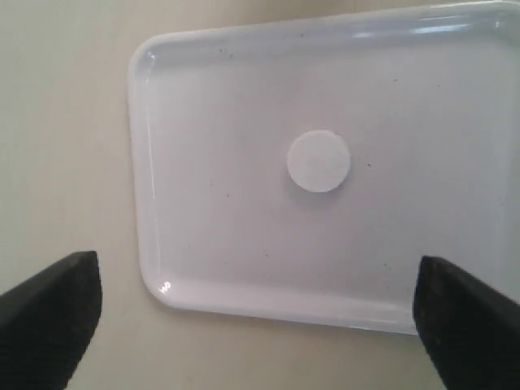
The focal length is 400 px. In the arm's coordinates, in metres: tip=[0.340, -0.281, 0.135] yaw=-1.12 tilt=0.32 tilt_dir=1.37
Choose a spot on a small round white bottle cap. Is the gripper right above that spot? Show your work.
Small round white bottle cap: at (318, 156)
Going straight down, the gripper lands at: (317, 190)
Error right in the picture ≈ 0.000 m
Error up in the picture ≈ 0.022 m
Picture right, in the arm's axes = (cos(yaw), sin(yaw)) = (cos(-1.12), sin(-1.12)) = (0.436, -0.900)
Picture up, in the arm's axes = (-sin(yaw), cos(yaw)) = (0.900, 0.436)
Move = error right × picture right + error up × picture up = 0.000 × (0.436, -0.900) + 0.022 × (0.900, 0.436) = (0.020, 0.010) m
New position = tip + move = (0.340, -0.281) + (0.020, 0.010) = (0.360, -0.271) m
Length of the move = √(0.020² + 0.010²) = 0.022 m
Lined up (within 0.02 m)? 0.022 ≥ 0.02, so no
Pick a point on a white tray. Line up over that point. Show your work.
White tray: at (416, 85)
Going straight down, the gripper lands at: (317, 190)
Error right in the picture ≈ 0.055 m
Error up in the picture ≈ 0.066 m
Picture right, in the arm's axes = (cos(yaw), sin(yaw)) = (cos(-1.12), sin(-1.12)) = (0.436, -0.900)
Picture up, in the arm's axes = (-sin(yaw), cos(yaw)) = (0.900, 0.436)
Move = error right × picture right + error up × picture up = 0.055 × (0.436, -0.900) + 0.066 × (0.900, 0.436) = (0.083, -0.021) m
New position = tip + move = (0.340, -0.281) + (0.083, -0.021) = (0.423, -0.302) m
Length of the move = √(0.083² + (-0.021)²) = 0.086 m
Lined up before moving (within 0.02 m)? 0.086 ≥ 0.02, so no
